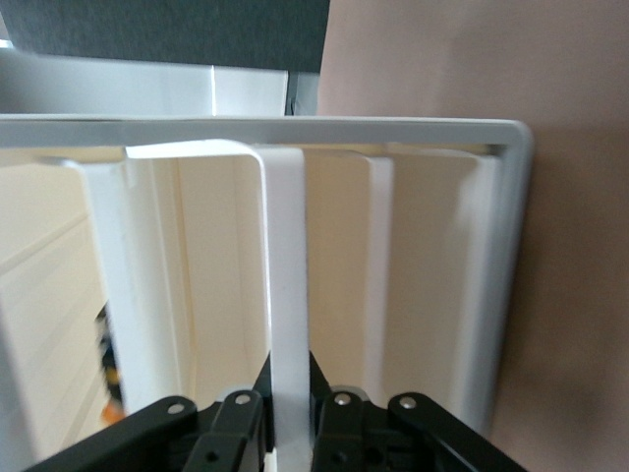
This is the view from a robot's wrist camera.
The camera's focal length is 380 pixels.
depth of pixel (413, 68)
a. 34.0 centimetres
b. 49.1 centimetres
a
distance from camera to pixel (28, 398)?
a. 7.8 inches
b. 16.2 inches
a
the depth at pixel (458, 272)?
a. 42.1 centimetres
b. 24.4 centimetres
b
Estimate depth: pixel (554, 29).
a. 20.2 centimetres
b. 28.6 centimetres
a
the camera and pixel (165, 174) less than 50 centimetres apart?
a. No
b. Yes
b
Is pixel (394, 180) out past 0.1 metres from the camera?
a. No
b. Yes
b
